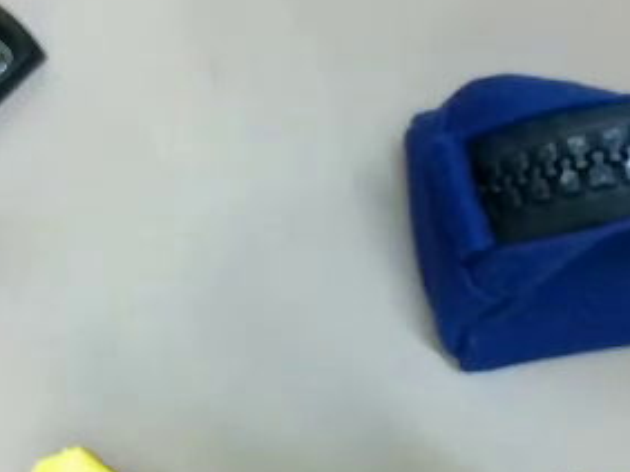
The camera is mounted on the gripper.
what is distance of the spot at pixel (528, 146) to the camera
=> 19.0 centimeters
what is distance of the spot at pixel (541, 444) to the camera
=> 25.5 centimeters
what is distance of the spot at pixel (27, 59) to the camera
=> 24.3 centimeters
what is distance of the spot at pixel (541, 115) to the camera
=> 19.3 centimeters
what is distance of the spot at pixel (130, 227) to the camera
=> 24.7 centimeters
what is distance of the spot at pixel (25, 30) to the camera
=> 24.2 centimeters
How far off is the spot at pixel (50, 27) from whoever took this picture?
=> 25.5 centimeters
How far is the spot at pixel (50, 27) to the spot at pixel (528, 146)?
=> 16.0 centimeters
